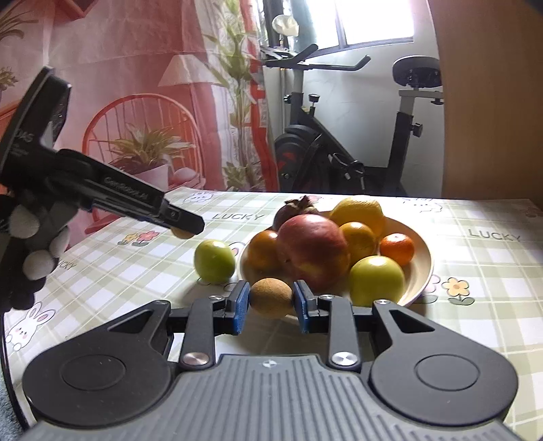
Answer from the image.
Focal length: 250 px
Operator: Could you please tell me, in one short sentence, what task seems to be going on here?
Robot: Robot grippers seem to be moving round pieces of produce at a table.
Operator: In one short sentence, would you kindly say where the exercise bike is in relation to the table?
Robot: The exercise bike is behind the table.
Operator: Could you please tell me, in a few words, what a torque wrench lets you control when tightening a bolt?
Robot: The tightening torque applied
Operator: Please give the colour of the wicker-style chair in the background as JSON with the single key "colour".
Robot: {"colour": "red"}
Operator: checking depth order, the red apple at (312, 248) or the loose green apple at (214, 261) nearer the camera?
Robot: The red apple
